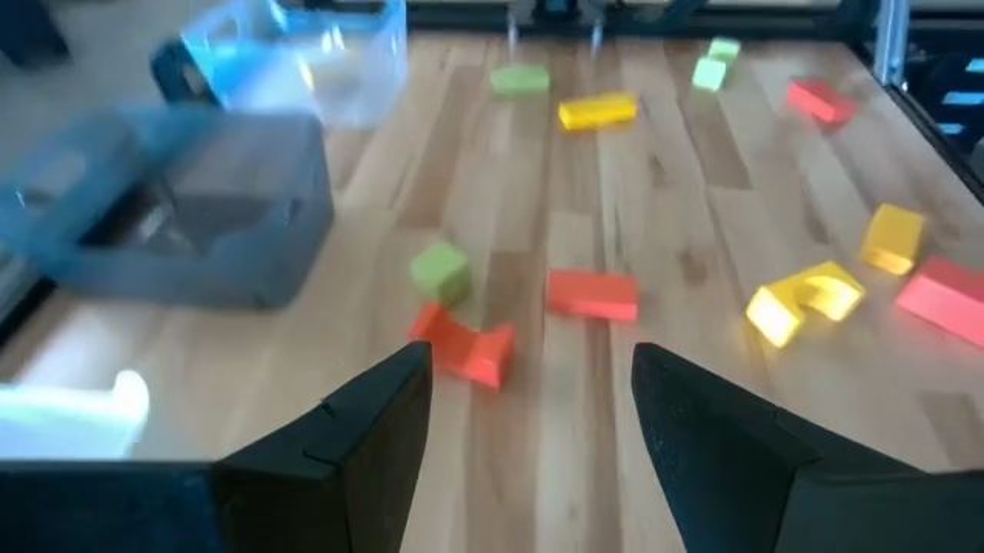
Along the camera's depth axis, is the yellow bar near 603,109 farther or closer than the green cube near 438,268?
farther
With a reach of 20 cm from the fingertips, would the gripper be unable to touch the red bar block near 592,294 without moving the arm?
yes
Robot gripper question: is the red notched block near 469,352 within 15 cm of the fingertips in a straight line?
no
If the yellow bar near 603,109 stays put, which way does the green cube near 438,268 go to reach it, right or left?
right
